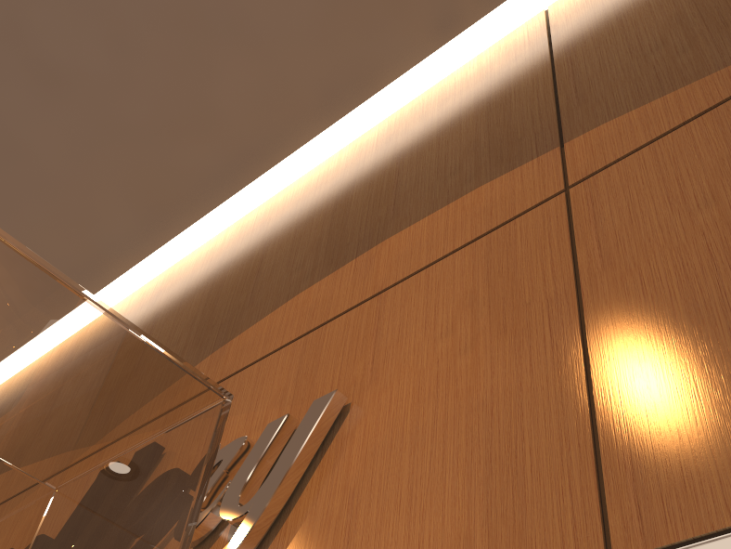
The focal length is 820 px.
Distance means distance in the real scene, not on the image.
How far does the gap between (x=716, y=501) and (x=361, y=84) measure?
5.13ft

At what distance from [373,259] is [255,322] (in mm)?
399

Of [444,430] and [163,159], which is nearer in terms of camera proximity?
[444,430]

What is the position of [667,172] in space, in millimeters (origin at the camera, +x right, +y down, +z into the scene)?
(500, -169, 1345)

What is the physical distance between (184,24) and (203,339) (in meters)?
0.83

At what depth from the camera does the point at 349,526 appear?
1.34m

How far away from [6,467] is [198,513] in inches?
8.9

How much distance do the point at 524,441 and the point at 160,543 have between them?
0.55m

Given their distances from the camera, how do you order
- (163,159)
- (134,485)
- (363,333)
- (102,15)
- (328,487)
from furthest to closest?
(163,159)
(102,15)
(363,333)
(328,487)
(134,485)

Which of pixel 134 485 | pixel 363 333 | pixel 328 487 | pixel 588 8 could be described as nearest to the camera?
pixel 134 485

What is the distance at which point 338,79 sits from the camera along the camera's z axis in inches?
87.4

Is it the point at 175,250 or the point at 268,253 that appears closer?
the point at 268,253

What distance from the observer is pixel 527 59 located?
6.42ft

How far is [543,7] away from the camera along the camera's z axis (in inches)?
81.6

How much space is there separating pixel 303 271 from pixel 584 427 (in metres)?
1.08

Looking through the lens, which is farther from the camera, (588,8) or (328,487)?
(588,8)

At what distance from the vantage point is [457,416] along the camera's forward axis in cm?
133

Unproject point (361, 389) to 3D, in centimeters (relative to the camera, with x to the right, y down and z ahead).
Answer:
(-1, 22, 157)

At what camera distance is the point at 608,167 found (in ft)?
4.81

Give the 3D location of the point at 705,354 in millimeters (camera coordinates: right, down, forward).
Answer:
(446, 105, 1063)

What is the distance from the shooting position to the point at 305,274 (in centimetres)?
206

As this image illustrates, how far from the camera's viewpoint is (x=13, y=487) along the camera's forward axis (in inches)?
31.1

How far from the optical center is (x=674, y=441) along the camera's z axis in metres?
1.01
